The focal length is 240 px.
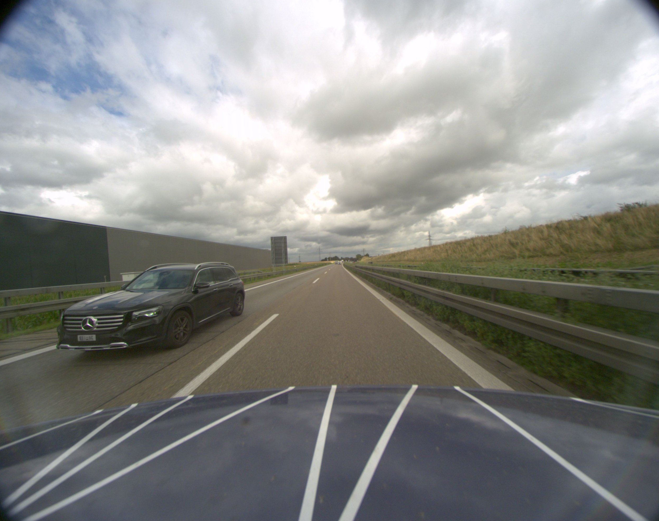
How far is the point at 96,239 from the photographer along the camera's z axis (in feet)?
190

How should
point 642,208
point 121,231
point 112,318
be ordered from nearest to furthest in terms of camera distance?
point 112,318
point 642,208
point 121,231

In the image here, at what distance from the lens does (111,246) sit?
61332mm

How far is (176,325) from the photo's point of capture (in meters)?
4.68

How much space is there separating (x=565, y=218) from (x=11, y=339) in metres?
46.3

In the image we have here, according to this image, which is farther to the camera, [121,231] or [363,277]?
[121,231]

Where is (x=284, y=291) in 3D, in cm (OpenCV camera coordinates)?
(-278, 192, 1483)

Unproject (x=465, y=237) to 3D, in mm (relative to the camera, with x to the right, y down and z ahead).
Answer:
(31185, -5140, 54094)

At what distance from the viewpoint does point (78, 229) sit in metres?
54.1

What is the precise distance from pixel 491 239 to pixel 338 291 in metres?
40.0

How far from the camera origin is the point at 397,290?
10107mm

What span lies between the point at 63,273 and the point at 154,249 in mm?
25431

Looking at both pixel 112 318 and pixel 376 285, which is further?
pixel 376 285

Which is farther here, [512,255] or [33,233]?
[33,233]

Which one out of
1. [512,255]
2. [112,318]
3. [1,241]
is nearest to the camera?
[112,318]

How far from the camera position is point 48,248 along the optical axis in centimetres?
4861

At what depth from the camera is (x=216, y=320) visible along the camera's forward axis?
6123 mm

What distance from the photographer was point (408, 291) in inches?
329

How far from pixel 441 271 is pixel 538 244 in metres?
30.5

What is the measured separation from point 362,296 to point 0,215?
66328 millimetres

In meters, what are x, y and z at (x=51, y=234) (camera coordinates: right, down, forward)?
(-55.53, -5.18, 49.23)

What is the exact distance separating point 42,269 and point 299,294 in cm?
6352

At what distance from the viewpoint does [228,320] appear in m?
7.42
